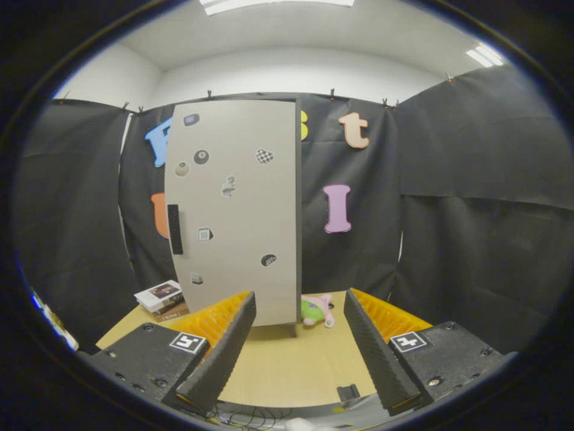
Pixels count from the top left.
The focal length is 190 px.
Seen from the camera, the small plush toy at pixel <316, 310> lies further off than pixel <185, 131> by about 276 mm.
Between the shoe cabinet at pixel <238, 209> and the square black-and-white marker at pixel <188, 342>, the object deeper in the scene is the shoe cabinet.
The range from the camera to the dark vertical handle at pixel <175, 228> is 474 mm.
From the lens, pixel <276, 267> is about 537 mm away.
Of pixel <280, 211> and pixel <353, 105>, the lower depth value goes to pixel <280, 211>.
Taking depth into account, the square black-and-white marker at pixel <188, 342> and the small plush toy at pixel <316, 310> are 787 mm apart.
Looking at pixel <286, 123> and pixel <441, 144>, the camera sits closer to pixel <286, 123>.
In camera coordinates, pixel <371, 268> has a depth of 1159 mm.
